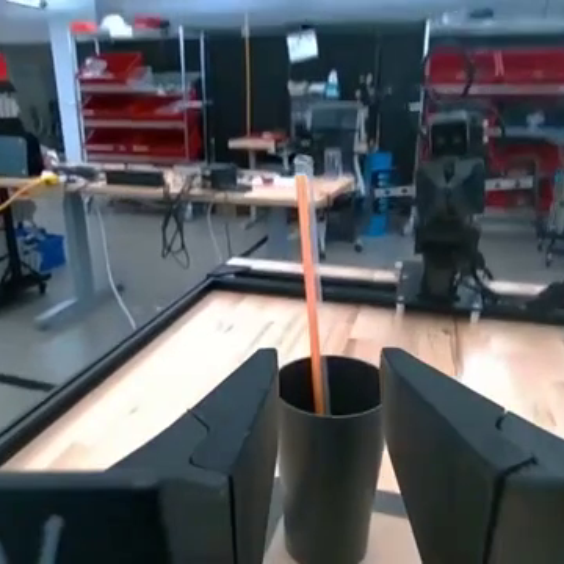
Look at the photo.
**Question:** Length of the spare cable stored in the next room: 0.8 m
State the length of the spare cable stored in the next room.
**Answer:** 0.8 m

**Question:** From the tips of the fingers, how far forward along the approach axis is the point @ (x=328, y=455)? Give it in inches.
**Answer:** 5.9in.

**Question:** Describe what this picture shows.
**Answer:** A dark gripper is around a dark cylindrical container with a thin orange stick in it, above a light wooden tabletop in a workshop with desks and shelves of red bins behind.

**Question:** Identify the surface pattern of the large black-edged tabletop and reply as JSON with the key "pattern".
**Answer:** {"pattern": "wood grain"}

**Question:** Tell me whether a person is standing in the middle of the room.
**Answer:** No, nobody is standing there.

